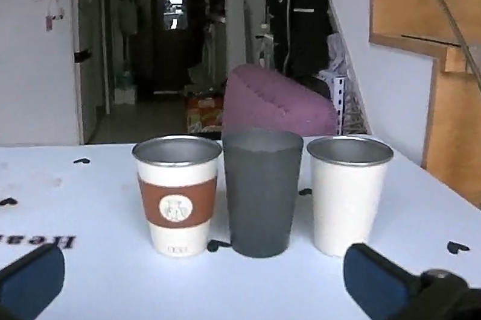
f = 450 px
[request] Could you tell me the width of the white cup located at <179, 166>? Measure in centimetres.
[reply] approx. 6.7 cm
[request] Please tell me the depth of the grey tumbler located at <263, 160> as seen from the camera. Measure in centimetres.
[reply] approx. 38.0 cm
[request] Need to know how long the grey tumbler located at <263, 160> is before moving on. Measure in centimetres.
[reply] approx. 12.3 cm
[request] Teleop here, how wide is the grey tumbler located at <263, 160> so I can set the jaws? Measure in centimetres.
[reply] approx. 6.3 cm
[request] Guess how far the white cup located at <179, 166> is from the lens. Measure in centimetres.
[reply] approx. 37.6 cm
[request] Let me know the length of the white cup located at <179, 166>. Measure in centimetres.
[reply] approx. 11.5 cm
